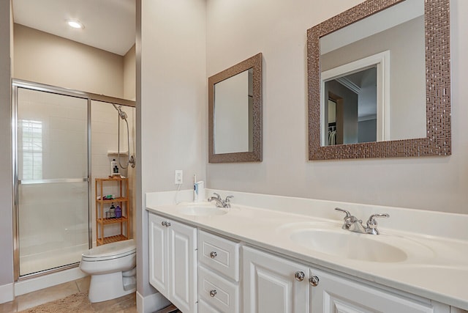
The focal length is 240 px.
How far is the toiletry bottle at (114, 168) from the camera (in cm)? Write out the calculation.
Edges: (113, 158), (114, 175)
Actual size across the line of sight: about 22.2 cm
Size in pixels = sqrt((114 - 113)^2 + (175 - 158)^2) = 17 px
Depth = focal length * actual size / size in pixels = 240 * 22.2 / 17 = 313.4 cm
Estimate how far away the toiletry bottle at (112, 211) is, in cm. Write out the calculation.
Edges: (112, 202), (112, 218)
Actual size across the line of sight: about 20.4 cm
Size in pixels = 218 - 202 = 16 px
Depth = focal length * actual size / size in pixels = 240 * 20.4 / 16 = 306.0 cm
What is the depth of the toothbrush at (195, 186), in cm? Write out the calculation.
Edges: (195, 174), (195, 201)
Actual size across the line of sight: about 22.2 cm
Size in pixels = 201 - 174 = 27 px
Depth = focal length * actual size / size in pixels = 240 * 22.2 / 27 = 197.3 cm
